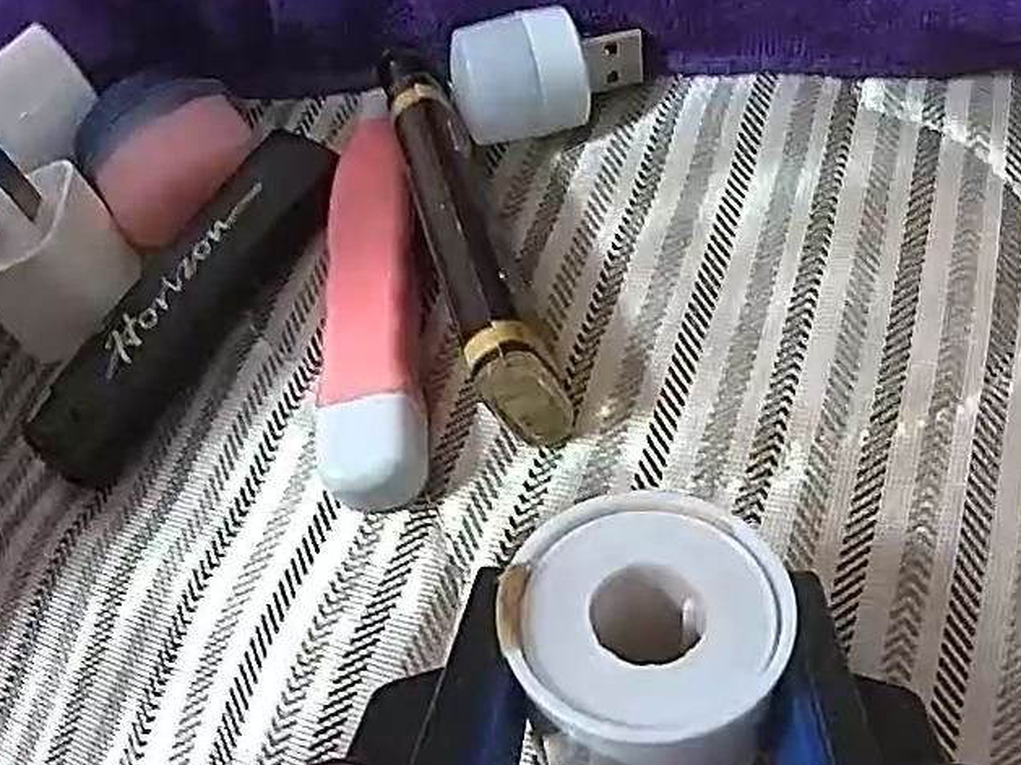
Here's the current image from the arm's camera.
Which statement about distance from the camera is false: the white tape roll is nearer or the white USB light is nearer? the white USB light is nearer
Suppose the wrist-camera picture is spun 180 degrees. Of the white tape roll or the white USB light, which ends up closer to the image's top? the white tape roll
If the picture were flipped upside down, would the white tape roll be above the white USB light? yes
